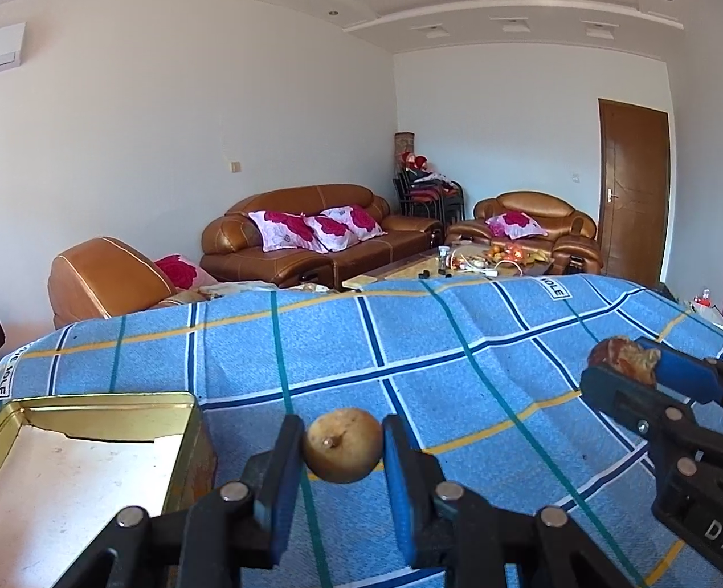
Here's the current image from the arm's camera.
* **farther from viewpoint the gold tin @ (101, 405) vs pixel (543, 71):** pixel (543, 71)
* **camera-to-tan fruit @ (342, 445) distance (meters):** 0.10
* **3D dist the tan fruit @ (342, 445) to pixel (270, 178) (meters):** 3.08
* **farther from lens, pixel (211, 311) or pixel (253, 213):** pixel (253, 213)
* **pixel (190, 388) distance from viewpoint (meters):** 0.25
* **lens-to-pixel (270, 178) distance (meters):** 2.87
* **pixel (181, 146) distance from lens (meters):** 2.17
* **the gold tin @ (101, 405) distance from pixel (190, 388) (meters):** 0.08
